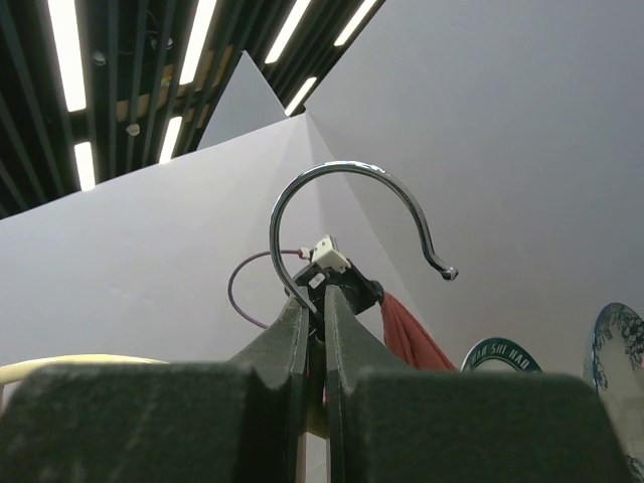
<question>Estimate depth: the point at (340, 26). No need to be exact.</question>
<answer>338 centimetres</answer>
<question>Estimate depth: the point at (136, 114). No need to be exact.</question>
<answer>298 centimetres</answer>
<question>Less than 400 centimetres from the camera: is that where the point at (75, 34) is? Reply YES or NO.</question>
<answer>YES</answer>
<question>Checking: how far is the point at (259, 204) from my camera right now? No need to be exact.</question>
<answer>102 centimetres</answer>
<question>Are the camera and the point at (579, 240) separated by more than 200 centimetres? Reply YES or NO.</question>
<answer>NO</answer>
